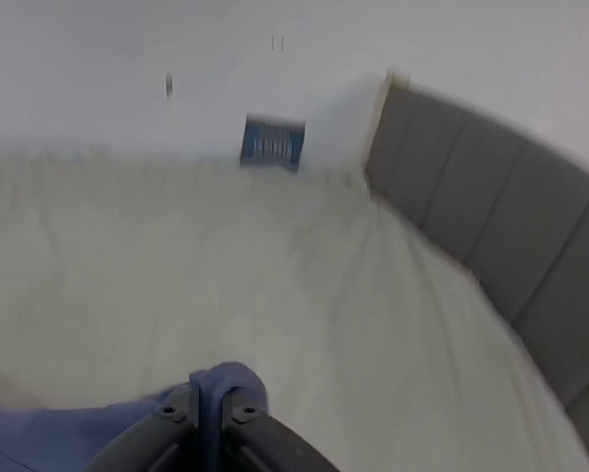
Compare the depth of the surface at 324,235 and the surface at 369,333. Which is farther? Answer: surface at 324,235
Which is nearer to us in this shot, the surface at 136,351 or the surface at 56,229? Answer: surface at 136,351
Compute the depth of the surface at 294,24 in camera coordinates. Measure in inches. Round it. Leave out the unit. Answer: 32
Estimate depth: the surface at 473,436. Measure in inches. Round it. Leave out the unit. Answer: 13
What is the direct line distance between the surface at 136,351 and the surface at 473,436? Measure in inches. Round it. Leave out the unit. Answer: 16
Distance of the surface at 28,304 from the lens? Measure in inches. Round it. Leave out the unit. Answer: 12
